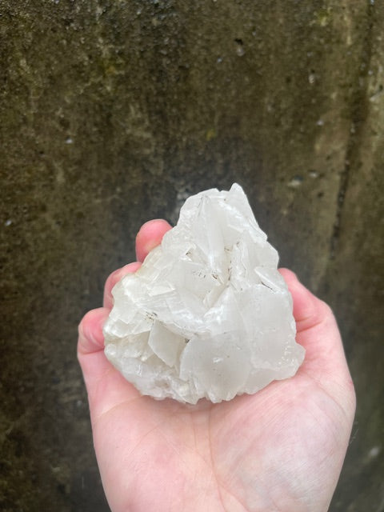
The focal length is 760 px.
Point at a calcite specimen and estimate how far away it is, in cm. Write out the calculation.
Pixel: (205, 309)
Edges: (173, 397), (245, 195)
Size in pixels = √((245 − 173)² + (397 − 195)²) = 214 px
True size ≈ 7.2 cm
Depth = focal length × true size ÷ size in pixels = 760 × 7.2 ÷ 214 = 25.6 cm
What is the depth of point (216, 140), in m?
0.320
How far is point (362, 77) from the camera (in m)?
0.325
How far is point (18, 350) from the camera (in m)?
0.326
